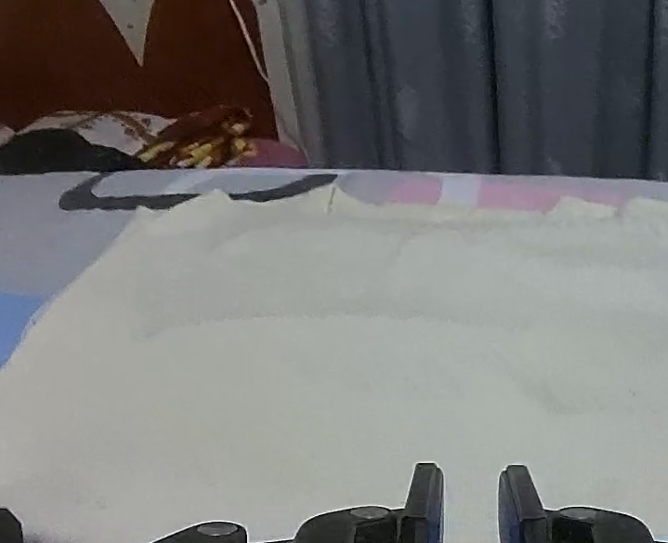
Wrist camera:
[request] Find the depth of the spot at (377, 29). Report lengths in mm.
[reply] 1280
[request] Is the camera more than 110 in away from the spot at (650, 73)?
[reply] No.
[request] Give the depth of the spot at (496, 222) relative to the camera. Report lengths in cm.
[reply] 39.7
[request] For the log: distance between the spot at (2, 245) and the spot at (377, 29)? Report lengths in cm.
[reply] 94.8
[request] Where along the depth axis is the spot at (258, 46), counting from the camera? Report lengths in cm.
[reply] 146.1
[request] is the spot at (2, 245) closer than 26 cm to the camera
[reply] No.
